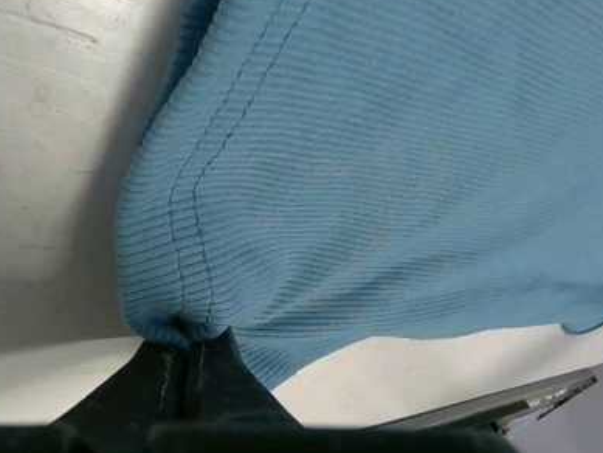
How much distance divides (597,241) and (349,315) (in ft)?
0.458

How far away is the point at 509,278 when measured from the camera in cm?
25.5

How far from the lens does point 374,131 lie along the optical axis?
0.418ft

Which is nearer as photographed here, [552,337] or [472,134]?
[472,134]

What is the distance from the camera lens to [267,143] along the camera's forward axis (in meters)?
0.112

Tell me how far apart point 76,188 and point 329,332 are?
0.113 m

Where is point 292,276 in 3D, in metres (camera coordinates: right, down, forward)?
(-0.003, 0.013, 0.154)

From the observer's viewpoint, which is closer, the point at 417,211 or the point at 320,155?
the point at 320,155

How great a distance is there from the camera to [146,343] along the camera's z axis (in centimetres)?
11.4

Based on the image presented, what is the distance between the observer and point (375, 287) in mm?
192

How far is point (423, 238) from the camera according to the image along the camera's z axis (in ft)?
0.592

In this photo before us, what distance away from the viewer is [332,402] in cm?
28.2

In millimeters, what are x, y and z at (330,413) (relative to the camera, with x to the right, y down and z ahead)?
(14, 91, 296)

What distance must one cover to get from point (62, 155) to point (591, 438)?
0.869m

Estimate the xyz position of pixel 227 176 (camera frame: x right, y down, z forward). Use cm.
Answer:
(-1.4, -0.9, 11.2)

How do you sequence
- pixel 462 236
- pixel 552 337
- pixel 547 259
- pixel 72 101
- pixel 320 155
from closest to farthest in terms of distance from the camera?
pixel 72 101
pixel 320 155
pixel 462 236
pixel 547 259
pixel 552 337

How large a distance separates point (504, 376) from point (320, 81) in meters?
0.415

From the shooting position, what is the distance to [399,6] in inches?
4.10

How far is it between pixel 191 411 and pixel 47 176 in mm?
42

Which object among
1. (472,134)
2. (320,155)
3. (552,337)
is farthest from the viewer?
(552,337)

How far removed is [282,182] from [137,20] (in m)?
0.051

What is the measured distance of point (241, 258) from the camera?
0.434ft

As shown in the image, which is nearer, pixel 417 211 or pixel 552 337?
pixel 417 211
